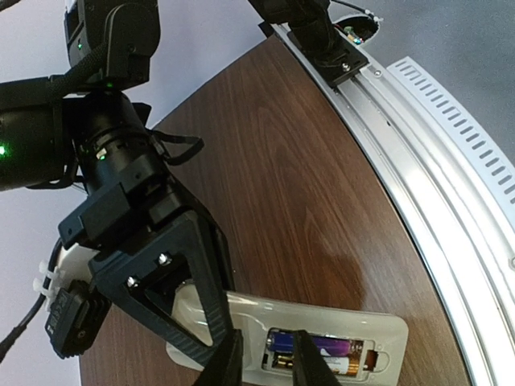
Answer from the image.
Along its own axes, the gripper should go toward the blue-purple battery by 0 inches to the right and 1 inch down.
